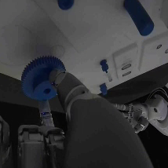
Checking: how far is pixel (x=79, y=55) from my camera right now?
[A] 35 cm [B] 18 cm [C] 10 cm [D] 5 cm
B
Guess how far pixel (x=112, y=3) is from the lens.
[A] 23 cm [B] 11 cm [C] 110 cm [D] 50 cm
B
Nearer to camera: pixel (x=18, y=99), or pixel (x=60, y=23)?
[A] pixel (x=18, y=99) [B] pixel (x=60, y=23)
B
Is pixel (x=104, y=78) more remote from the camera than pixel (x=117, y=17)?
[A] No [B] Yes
B
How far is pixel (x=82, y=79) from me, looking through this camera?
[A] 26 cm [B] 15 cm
A
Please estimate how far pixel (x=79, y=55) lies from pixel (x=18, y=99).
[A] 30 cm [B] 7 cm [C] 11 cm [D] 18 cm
D
